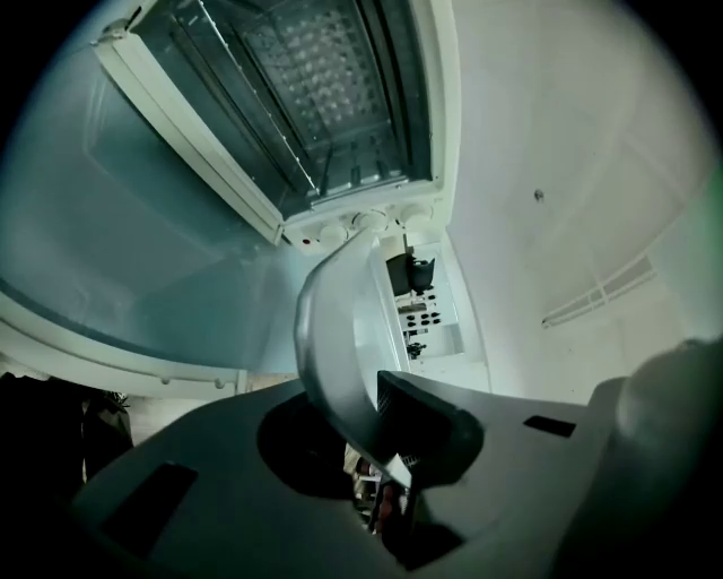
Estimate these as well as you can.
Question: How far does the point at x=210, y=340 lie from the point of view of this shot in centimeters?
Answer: ~13 cm

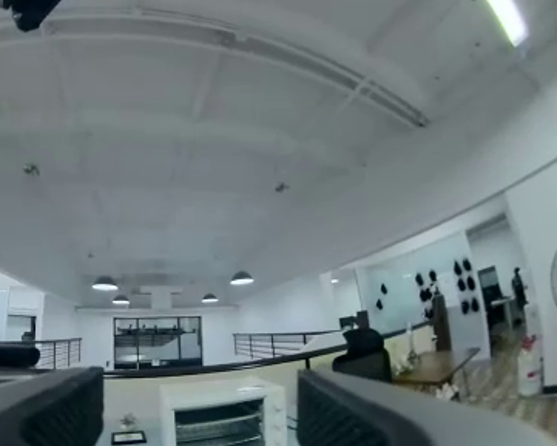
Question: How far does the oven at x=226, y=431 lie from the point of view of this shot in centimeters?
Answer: ~74 cm

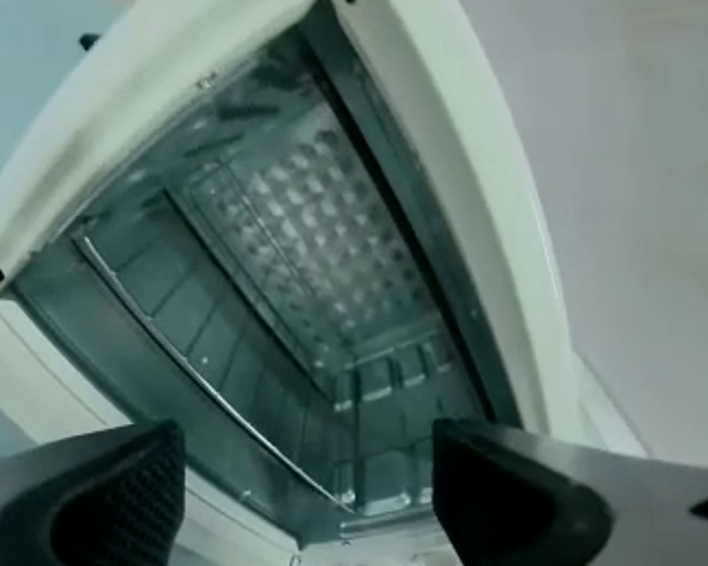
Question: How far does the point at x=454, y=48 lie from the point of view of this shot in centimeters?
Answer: ~7 cm

